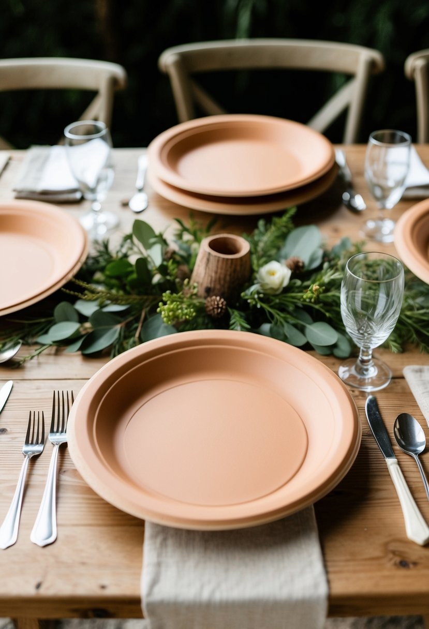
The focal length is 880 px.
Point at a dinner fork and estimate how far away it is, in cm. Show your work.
Pixel: (49, 491)
Edges: (42, 544), (62, 391)
Size in the image = sqrt((62 - 42)**2 + (544 - 391)**2) = 154 px
Real size ~ 15.7 cm
Depth = focal length * real size / size in the image = 880 * 15.7 / 154 = 89.7 cm
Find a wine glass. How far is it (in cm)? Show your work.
Pixel: (370, 314)
Edges: (364, 390), (375, 252)
Size in the image = sqrt((375 - 364)**2 + (390 - 252)**2) = 138 px
Real size ~ 15.7 cm
Depth = focal length * real size / size in the image = 880 * 15.7 / 138 = 100.1 cm
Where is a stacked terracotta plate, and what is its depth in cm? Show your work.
Pixel: (213, 431)
Edges: (67, 433), (359, 425)
Size in the image = sqrt((359 - 67)**2 + (433 - 425)**2) = 292 px
Real size ~ 31.3 cm
Depth = focal length * real size / size in the image = 880 * 31.3 / 292 = 94.3 cm
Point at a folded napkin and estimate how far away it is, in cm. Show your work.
Pixel: (46, 176)
Edges: (23, 161), (81, 197)
Size in the image = sqrt((81 - 23)**2 + (197 - 161)**2) = 68 px
Real size ~ 11.2 cm
Depth = focal length * real size / size in the image = 880 * 11.2 / 68 = 144.9 cm
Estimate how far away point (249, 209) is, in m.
1.328
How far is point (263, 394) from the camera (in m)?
1.004
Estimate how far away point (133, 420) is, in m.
0.972
